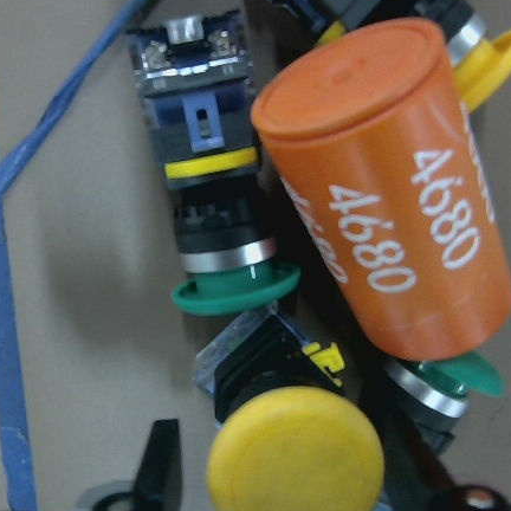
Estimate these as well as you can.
**Question:** Before I go further, how long is the orange cylinder at pixel x=361, y=123 in inches? Round it. Digits only.
**Answer:** 3

**Question:** What's the depth of the orange cylinder at pixel x=361, y=123 in this frame in inches? Round it. Digits only.
**Answer:** 4

**Question:** What depth does the camera see the yellow button at pixel x=296, y=460 at in inches? Round it. Digits only.
**Answer:** 5

**Question:** Tell me if the orange cylinder at pixel x=361, y=123 would slide into a 3 inches opening without touching the sides. Return a boolean.
**Answer:** True

